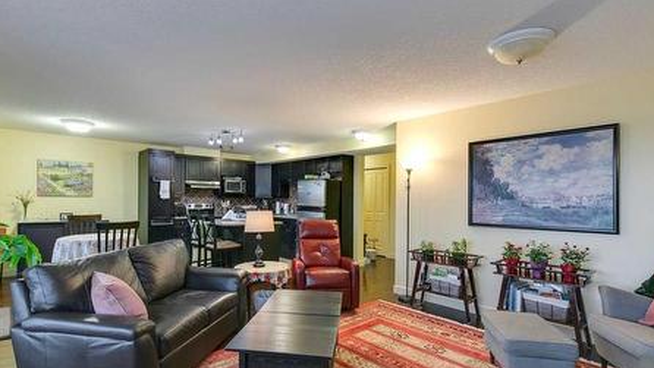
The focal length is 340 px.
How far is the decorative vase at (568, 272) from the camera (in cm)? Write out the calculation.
Edges: (568, 263), (568, 284)
True size ≈ 19.0 cm
Size in pixels = 284 - 263 = 21 px
Distance = focal length × true size / size in pixels = 340 × 19.0 / 21 = 307.6 cm
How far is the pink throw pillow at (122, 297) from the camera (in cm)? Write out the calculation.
Edges: (91, 300), (143, 301)
True size ≈ 33.2 cm
Size in pixels = √((143 - 91)² + (301 - 300)²) = 52 px
Distance = focal length × true size / size in pixels = 340 × 33.2 / 52 = 217.1 cm
